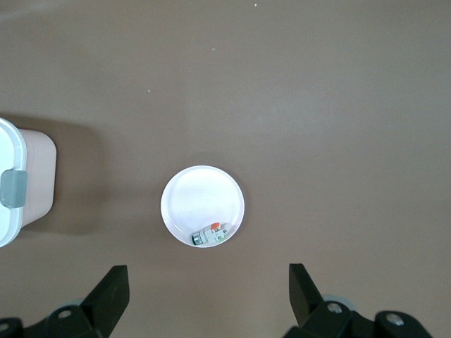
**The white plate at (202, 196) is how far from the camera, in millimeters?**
Roughly 612 millimeters from the viewpoint.

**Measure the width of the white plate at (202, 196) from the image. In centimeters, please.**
Roughly 18.1 centimeters.

